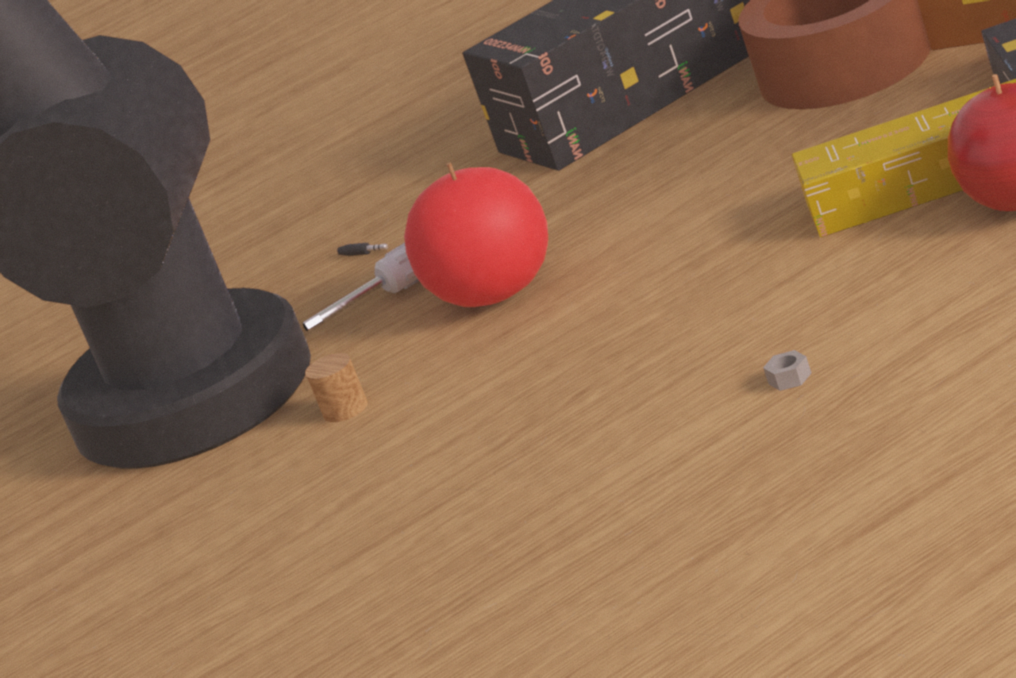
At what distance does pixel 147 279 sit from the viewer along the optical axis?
1.552 m

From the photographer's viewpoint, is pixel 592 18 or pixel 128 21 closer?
pixel 592 18

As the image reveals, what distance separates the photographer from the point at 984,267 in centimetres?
148.4

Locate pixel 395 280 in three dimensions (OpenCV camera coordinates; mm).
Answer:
(-65, -34, 1681)

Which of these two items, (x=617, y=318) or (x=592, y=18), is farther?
(x=592, y=18)

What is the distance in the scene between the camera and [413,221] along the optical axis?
1.615 metres

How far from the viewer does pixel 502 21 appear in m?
2.032

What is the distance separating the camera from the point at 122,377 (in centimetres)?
160.9

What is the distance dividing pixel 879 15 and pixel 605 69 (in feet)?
0.575

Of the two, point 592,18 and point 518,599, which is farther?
point 592,18

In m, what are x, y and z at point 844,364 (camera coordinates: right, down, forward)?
(0.168, 0.012, 1.445)

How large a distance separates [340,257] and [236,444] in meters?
0.212

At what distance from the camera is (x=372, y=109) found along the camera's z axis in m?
1.966

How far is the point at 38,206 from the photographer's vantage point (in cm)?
153.6

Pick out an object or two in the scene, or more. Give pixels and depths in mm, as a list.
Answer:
- box [597,70]: 1769 mm

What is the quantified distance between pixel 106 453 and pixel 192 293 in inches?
4.00

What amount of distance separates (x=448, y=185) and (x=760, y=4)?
0.272 m

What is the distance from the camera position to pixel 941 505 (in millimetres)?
1302
